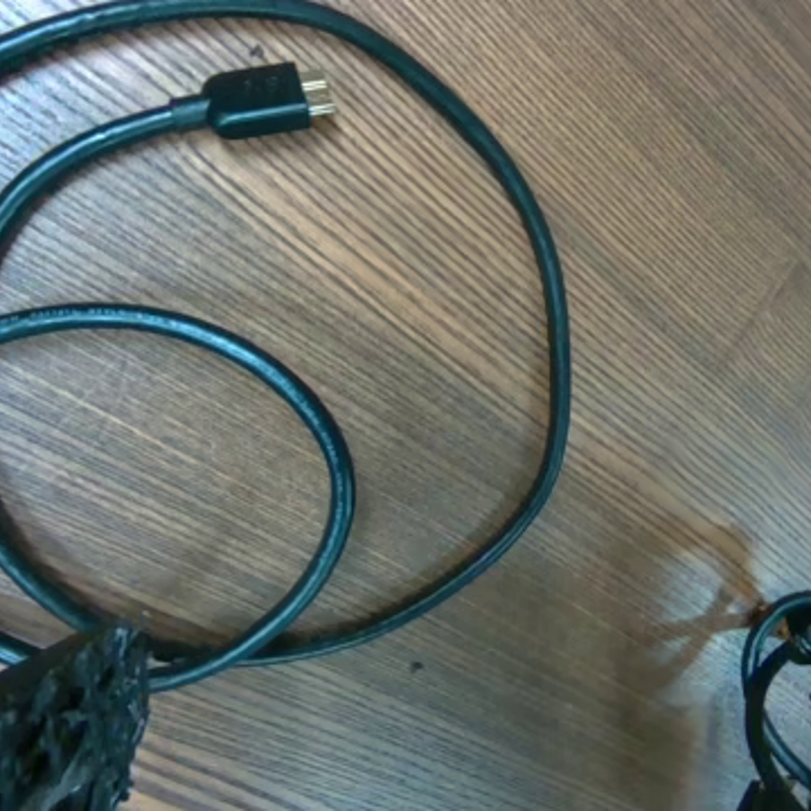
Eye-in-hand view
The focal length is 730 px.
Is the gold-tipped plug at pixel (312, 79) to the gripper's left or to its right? Left.
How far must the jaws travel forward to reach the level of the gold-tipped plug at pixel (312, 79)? 12 centimeters.
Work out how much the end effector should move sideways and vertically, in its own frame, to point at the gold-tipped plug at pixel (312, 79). 4 centimeters left, then 7 centimeters up.
